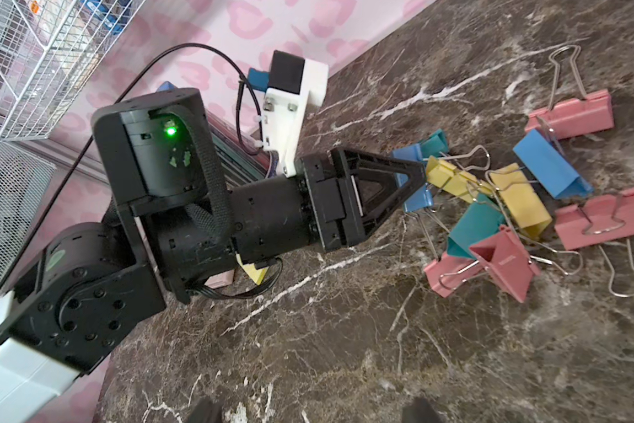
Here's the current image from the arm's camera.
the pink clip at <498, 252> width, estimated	0.027 m
